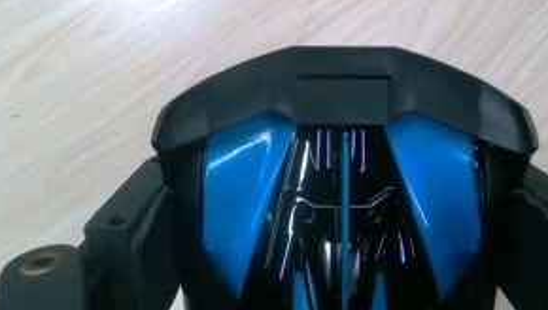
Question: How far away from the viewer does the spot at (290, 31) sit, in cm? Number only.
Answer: 26.4

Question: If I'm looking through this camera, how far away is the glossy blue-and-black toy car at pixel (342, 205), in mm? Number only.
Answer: 71

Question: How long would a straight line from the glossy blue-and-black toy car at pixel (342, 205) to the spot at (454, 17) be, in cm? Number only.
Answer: 25.1

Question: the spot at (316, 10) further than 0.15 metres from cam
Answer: Yep

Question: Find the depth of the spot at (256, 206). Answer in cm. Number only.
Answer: 7.2

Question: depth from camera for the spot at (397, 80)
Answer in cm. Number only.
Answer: 6.9

